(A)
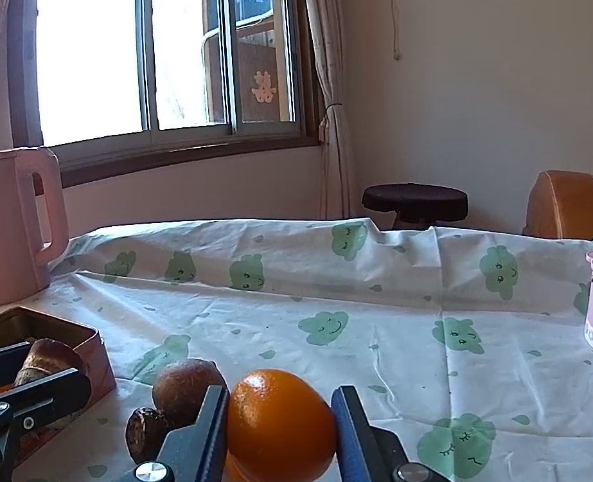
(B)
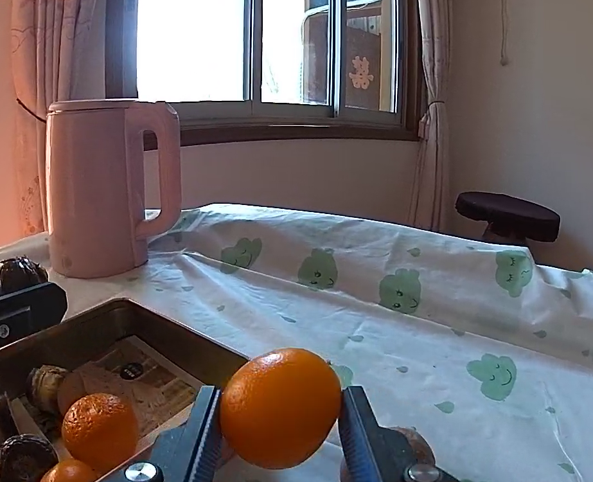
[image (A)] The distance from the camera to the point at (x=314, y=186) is 2.45 m.
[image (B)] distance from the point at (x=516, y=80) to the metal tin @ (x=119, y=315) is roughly 2.54 m
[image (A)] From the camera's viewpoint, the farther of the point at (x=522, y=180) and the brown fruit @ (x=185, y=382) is the point at (x=522, y=180).
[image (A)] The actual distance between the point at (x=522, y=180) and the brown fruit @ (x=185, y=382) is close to 2.41 m.
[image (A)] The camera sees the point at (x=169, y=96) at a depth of 1.63 m.
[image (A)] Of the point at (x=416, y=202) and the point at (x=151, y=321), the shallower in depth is the point at (x=151, y=321).
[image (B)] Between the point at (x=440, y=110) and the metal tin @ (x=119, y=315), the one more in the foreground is the metal tin @ (x=119, y=315).
